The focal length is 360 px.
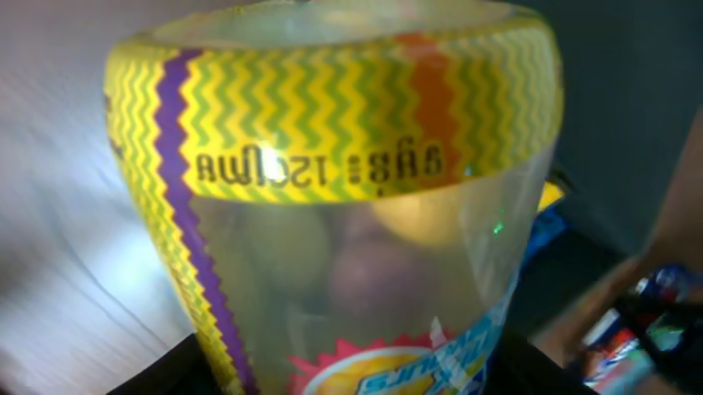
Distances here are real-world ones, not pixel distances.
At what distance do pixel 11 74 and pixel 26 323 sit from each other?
0.188m

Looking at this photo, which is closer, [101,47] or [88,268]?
[101,47]

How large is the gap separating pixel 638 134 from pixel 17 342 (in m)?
0.480

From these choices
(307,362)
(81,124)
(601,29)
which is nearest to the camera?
(307,362)

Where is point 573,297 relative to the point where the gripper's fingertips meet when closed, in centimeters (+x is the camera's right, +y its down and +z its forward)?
(14.1, 3.0, 13.1)

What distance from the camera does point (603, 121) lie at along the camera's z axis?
0.214m

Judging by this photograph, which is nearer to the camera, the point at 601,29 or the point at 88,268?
the point at 601,29

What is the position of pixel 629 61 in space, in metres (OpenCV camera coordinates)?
(0.179, -0.089, 0.230)

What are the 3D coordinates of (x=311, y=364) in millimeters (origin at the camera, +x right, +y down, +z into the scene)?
(-7, 26, 56)

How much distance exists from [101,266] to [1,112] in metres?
0.122

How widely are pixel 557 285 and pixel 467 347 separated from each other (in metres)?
0.216

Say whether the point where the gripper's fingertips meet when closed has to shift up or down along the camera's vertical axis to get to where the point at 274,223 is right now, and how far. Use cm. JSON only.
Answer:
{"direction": "up", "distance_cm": 3.0}

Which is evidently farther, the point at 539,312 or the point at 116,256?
the point at 116,256

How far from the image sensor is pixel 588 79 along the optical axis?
0.211 meters

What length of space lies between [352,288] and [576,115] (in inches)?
8.16

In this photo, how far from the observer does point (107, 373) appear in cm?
29.7

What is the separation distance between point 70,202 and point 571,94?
1.119 feet

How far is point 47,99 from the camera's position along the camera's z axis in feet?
0.776

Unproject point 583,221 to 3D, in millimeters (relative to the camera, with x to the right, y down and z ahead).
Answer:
(155, 16, 239)

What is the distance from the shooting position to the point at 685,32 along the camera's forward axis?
0.262 m

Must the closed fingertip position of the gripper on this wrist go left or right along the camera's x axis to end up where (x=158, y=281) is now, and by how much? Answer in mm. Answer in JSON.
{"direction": "left", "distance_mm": 154}

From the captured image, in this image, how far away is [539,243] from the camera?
0.864 feet

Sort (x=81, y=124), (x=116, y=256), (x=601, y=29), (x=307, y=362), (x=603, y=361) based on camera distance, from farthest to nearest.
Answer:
(x=603, y=361) > (x=116, y=256) > (x=81, y=124) > (x=601, y=29) > (x=307, y=362)

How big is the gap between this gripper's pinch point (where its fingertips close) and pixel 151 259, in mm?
238

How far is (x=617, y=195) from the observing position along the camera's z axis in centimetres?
21.4

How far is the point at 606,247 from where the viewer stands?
0.232 m

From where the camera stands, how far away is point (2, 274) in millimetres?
265
